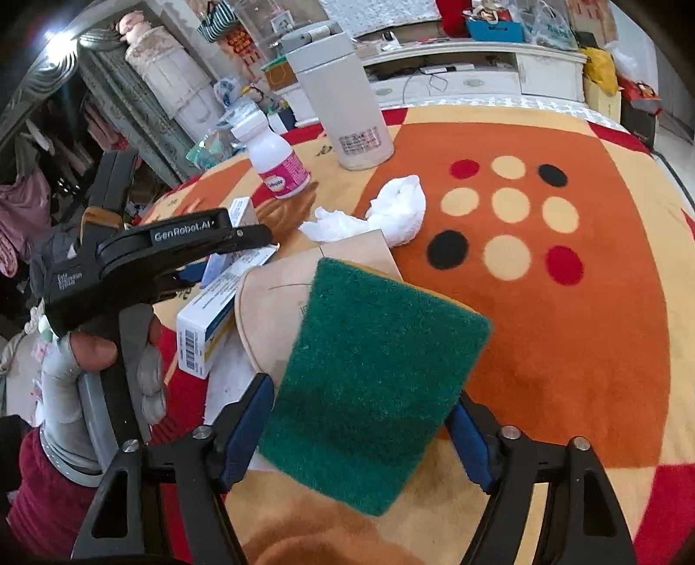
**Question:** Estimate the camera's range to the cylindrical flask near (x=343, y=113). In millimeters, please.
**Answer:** Approximately 208 mm.

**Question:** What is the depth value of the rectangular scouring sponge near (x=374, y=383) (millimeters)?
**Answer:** Approximately 92 mm.

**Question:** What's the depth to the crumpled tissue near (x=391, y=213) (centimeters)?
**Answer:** Approximately 16.5 cm.

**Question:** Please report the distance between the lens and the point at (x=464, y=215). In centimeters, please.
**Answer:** Approximately 17.6 cm.

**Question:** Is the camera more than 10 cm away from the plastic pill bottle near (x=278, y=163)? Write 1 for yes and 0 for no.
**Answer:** 1

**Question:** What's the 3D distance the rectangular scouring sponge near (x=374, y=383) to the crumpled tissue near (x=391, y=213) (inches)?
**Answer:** Approximately 4.5 in.

